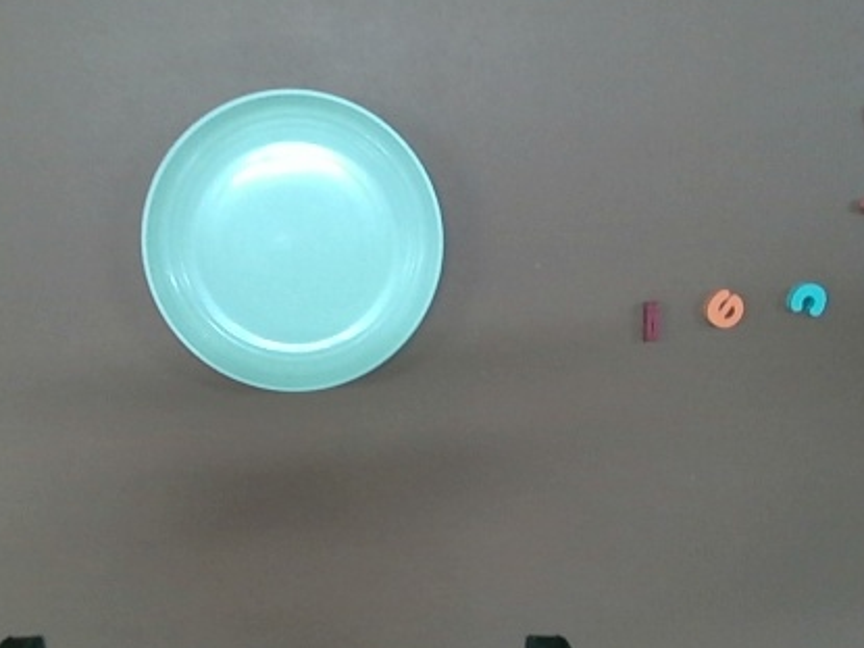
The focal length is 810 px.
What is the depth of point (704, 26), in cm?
53.1
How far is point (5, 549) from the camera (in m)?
0.594
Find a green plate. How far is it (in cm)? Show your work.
Location: (290, 361)
Opposite edges: (142, 241), (444, 241)
Apparent size = 444 − 142 = 302 px
Real size ≈ 19.8 cm
Depth = focal length × real size / apparent size = 810 × 19.8 / 302 = 53.1 cm
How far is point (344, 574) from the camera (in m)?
0.602
